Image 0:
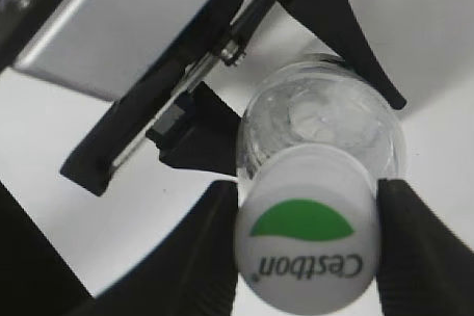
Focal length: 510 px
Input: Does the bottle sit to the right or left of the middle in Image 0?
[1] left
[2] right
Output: [2]
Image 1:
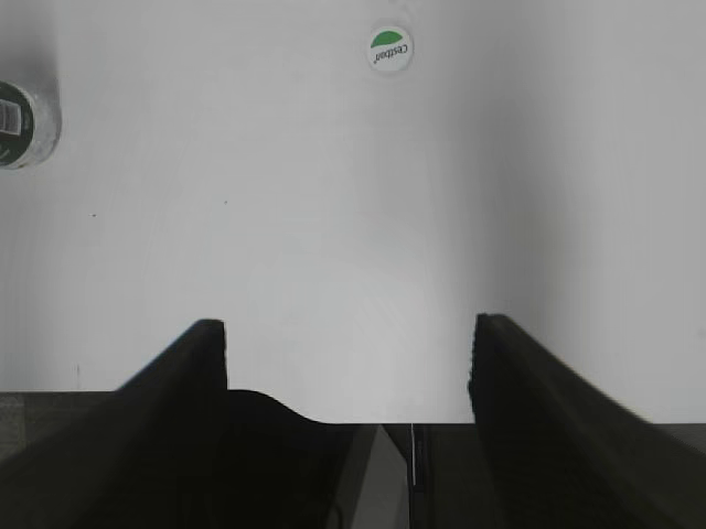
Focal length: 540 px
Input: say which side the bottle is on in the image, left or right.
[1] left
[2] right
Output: [1]
